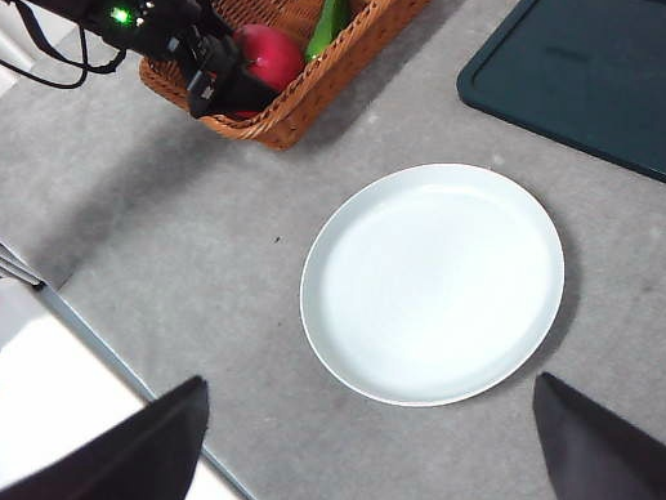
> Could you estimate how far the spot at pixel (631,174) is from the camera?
Roughly 15.5 inches.
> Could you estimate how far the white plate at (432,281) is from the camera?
Roughly 16.0 inches.
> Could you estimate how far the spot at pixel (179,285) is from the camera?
Roughly 19.5 inches.
